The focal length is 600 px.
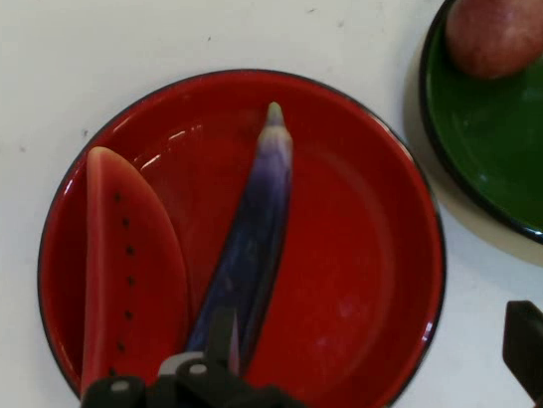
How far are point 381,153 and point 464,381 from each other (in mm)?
144

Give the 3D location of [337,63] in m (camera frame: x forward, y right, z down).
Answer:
(0.429, 0.047, -0.099)

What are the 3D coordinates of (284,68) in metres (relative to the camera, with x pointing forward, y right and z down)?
(0.432, 0.010, -0.097)

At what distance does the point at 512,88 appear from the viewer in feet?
1.328

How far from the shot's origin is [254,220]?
36.0 cm

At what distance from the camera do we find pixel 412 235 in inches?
14.35

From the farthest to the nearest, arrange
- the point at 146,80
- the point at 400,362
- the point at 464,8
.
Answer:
the point at 146,80
the point at 464,8
the point at 400,362

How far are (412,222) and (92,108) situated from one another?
239mm

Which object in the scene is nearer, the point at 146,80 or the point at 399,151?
the point at 399,151

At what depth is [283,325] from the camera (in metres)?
0.371

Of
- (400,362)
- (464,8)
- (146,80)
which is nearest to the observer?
(400,362)

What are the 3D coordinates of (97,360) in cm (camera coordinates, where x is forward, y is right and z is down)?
(28.4, -8.2, 7.5)

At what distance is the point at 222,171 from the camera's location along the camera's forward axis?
1.339 ft

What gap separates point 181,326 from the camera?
1.162ft

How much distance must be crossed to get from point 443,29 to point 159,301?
24.6cm

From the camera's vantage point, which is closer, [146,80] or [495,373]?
[495,373]

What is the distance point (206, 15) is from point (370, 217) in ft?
0.648

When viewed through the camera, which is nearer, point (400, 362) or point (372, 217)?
point (400, 362)

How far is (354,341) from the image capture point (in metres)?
0.364

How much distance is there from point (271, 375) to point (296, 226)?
0.313 feet

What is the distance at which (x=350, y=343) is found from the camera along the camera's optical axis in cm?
36.4

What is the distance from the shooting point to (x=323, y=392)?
1.166 ft

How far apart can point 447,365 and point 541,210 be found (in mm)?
112
